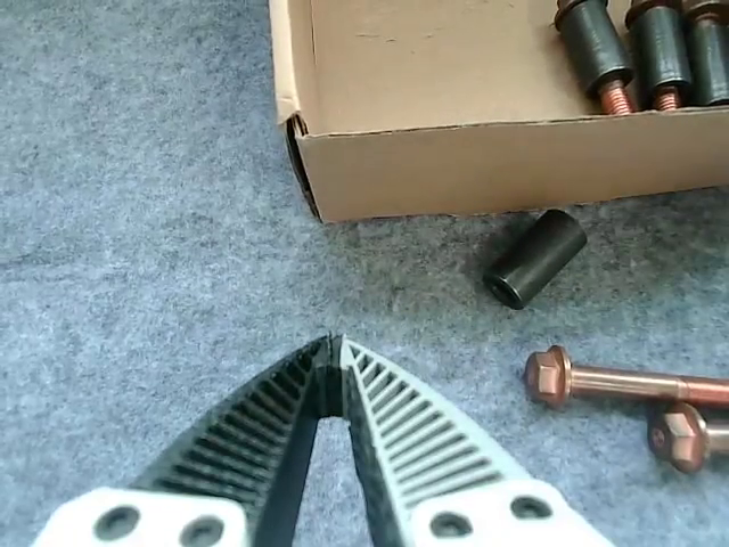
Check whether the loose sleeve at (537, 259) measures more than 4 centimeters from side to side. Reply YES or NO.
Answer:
NO
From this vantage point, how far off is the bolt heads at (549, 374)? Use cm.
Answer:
15.9 centimeters
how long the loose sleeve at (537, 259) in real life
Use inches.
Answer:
1.4 inches
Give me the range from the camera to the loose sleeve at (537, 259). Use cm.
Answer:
16.8 centimeters
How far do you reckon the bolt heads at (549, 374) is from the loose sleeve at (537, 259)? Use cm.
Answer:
3.7 centimeters
